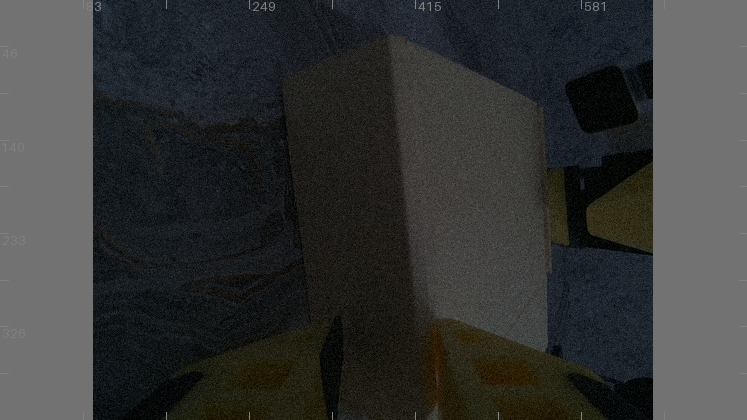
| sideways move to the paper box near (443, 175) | right: 1.7 cm |
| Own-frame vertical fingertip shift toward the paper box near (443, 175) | up |
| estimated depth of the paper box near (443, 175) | 9.5 cm |
